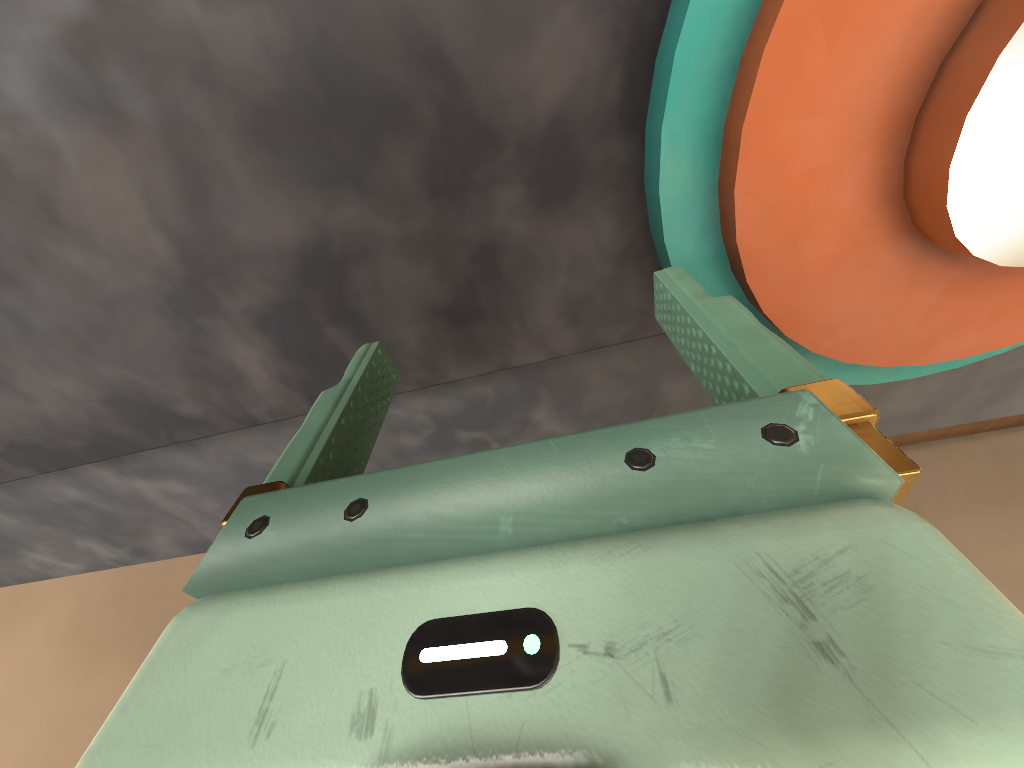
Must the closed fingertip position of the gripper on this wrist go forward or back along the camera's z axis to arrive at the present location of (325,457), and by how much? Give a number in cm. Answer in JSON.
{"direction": "back", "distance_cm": 4.6}

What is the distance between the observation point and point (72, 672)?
3.322 feet

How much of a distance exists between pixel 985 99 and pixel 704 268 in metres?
0.075

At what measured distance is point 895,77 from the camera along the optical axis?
0.104 meters

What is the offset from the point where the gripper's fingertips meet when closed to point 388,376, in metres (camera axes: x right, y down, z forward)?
(-0.053, 0.020, 0.002)

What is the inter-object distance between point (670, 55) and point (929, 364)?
0.190 metres

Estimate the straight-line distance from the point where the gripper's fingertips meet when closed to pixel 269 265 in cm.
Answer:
11.7

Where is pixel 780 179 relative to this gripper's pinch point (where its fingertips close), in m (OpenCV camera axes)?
(0.086, -0.044, -0.032)

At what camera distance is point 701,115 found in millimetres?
119

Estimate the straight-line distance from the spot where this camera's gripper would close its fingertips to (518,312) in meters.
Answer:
0.032

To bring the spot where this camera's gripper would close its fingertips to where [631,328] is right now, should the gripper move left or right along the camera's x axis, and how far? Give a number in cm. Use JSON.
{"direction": "right", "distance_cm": 5.9}

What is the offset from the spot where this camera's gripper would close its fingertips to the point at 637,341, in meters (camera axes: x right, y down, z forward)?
(0.069, -0.001, 0.053)

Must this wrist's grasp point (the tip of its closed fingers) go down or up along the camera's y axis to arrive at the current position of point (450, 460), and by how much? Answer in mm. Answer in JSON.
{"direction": "down", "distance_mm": 37}

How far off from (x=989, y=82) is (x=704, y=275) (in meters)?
0.078

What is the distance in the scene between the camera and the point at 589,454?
6.2 centimetres

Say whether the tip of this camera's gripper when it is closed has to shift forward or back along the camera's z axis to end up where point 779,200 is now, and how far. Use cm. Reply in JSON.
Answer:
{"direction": "back", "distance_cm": 2.8}

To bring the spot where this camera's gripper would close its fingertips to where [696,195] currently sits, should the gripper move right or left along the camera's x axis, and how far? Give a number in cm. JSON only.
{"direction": "right", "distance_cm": 6.6}

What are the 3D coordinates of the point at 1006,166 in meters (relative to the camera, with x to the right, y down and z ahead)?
(0.138, -0.061, 0.102)

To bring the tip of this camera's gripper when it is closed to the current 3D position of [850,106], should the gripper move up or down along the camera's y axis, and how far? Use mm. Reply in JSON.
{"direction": "up", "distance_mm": 59}

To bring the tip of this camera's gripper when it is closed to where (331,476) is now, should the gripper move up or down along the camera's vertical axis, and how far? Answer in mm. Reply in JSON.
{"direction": "down", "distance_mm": 50}
